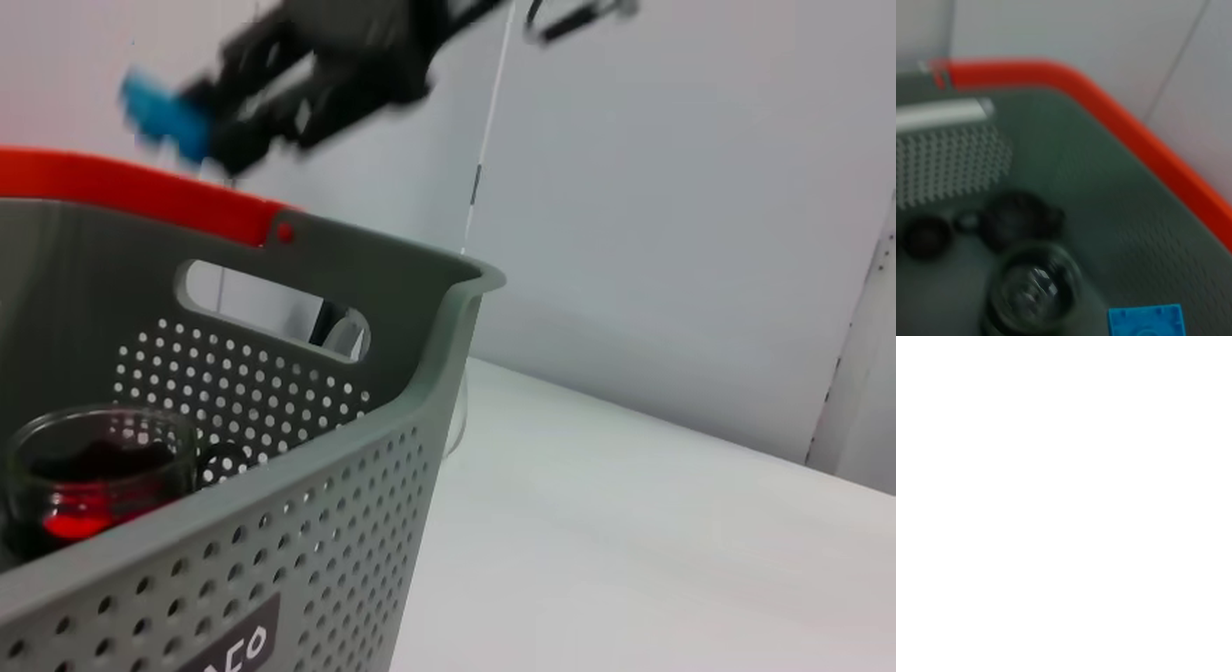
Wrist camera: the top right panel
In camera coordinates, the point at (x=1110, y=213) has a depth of 39.0 centimeters.
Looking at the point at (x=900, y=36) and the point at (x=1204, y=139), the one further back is the point at (x=900, y=36).
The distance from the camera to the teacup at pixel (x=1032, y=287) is 34.4 centimeters.
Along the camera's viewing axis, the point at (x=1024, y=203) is 44.4 centimeters out.
